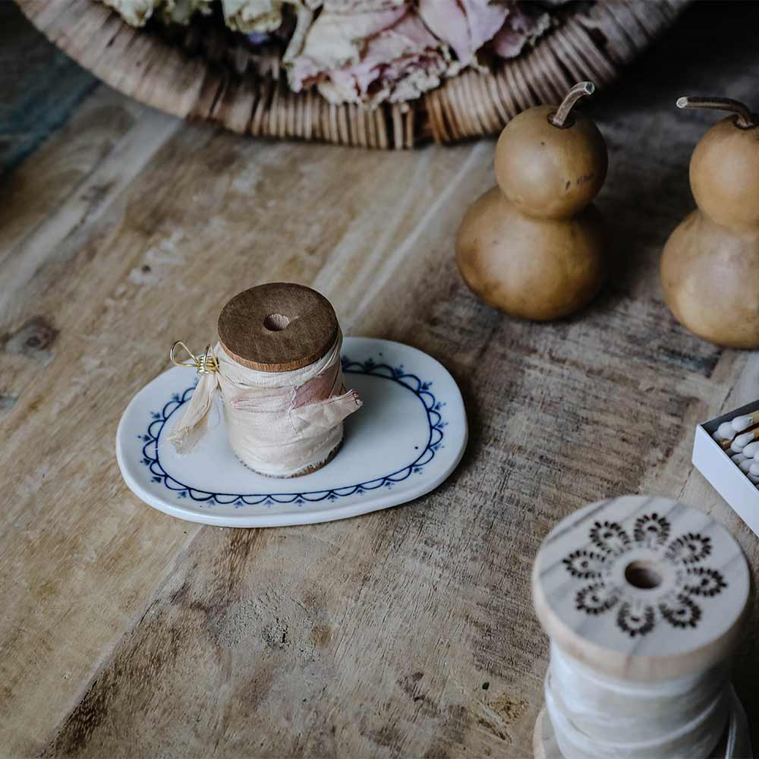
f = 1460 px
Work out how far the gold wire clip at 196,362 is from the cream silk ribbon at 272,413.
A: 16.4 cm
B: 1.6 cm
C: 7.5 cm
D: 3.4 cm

D

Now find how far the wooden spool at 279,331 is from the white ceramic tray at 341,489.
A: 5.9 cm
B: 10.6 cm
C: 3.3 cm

A

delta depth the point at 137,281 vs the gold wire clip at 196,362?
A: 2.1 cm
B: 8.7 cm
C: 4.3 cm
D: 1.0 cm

B

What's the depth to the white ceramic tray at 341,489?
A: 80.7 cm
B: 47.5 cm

B

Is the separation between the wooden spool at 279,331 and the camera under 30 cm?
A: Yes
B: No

B

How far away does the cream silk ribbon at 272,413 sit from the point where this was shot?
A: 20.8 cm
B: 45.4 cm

B

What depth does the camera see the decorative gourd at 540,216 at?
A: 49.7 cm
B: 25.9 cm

A

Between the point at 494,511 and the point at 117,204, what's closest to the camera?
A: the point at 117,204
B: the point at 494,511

B

